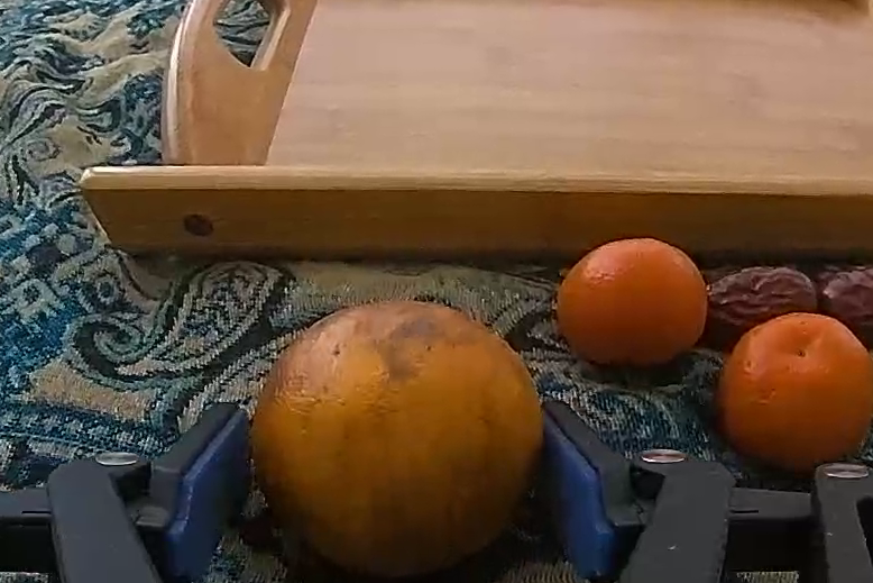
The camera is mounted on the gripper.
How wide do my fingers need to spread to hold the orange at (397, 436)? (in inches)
About 1.8 inches.

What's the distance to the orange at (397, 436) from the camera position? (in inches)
4.7 inches, roughly.

